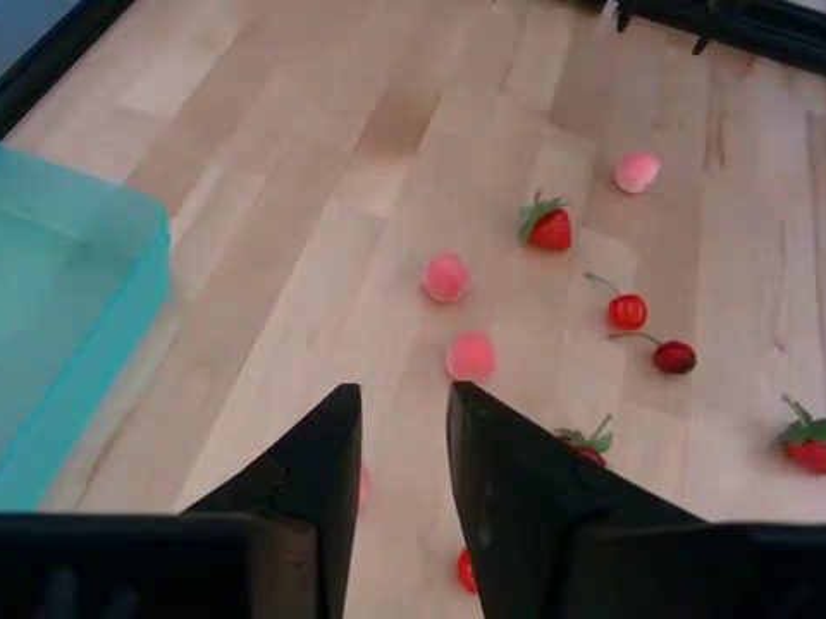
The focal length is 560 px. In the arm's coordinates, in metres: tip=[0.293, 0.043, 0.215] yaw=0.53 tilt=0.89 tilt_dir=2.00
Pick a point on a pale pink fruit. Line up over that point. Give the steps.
Pale pink fruit: at (468, 355)
Where the gripper would land: (322, 562)
Offset right in the image ≈ 0.085 m
Offset up in the image ≈ 0.118 m
Image right, in the arm's axes = (cos(yaw), sin(yaw)) = (cos(0.53), sin(0.53)) = (0.863, 0.506)
Image up, in the arm's axes = (-sin(yaw), cos(yaw)) = (-0.506, 0.863)
Move = offset right * image right + offset up * image up = 0.085 * (0.863, 0.506) + 0.118 * (-0.506, 0.863) = (0.014, 0.145) m
New position = tip + move = (0.293, 0.043) + (0.014, 0.145) = (0.307, 0.188) m
Length of the move = sqrt(0.014^2 + 0.145^2) = 0.146 m
Lined up before the move (within 0.02 m)? 0.146 >= 0.02, so no
